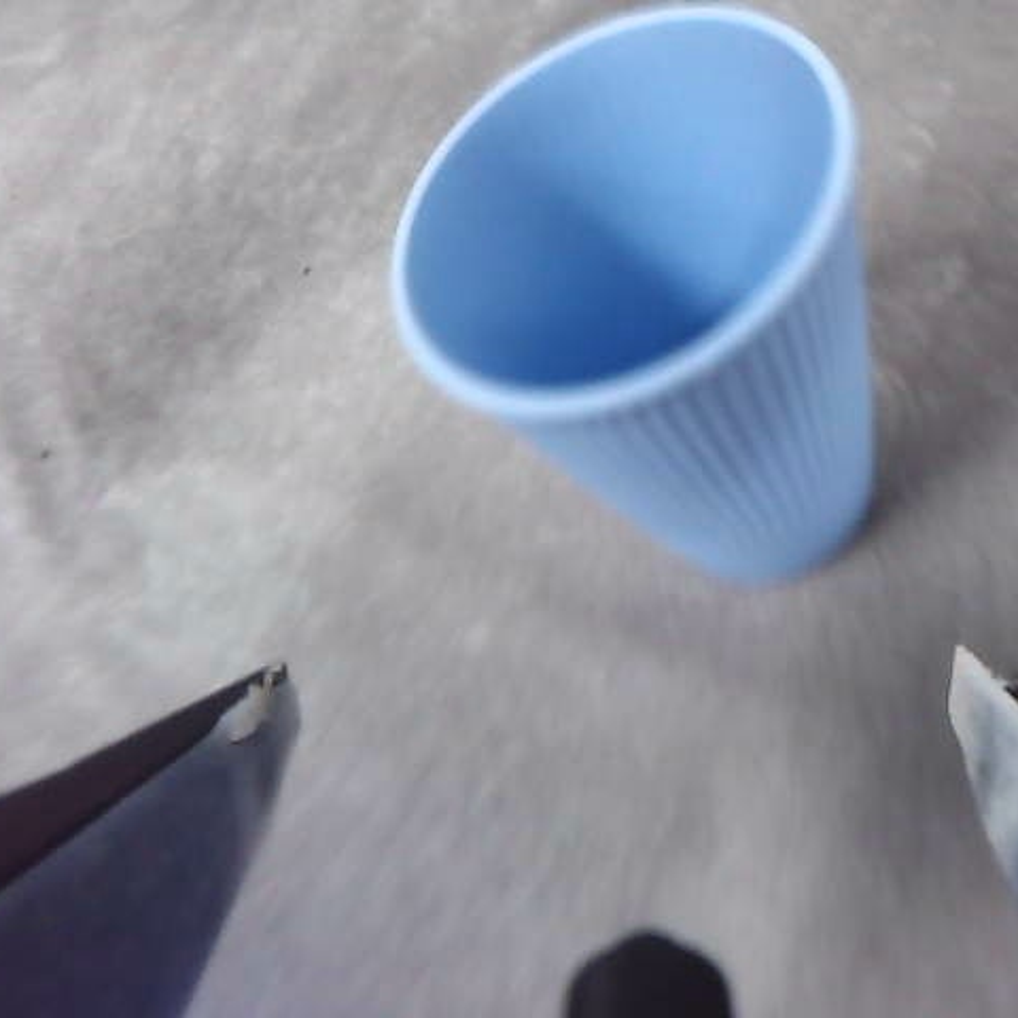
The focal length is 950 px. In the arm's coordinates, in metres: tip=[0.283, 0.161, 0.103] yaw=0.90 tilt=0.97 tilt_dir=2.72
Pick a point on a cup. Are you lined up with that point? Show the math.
Cup: pixel (628, 259)
Where the gripper would land if lowered vertically: (765, 837)
Error right in the image ~ -0.011 m
Error up in the image ~ 0.114 m
Image right, in the arm's axes = (cos(yaw), sin(yaw)) = (cos(0.90), sin(0.90)) = (0.622, 0.783)
Image up, in the arm's axes = (-sin(yaw), cos(yaw)) = (-0.783, 0.622)
Move = error right * image right + error up * image up = -0.011 * (0.622, 0.783) + 0.114 * (-0.783, 0.622) = (-0.096, 0.062) m
New position = tip + move = (0.283, 0.161) + (-0.096, 0.062) = (0.187, 0.223) m
Length of the move = sqrt((-0.096)**2 + 0.062**2) = 0.114 m
Lined up (within 0.02 m)? 0.114 >= 0.02, so no
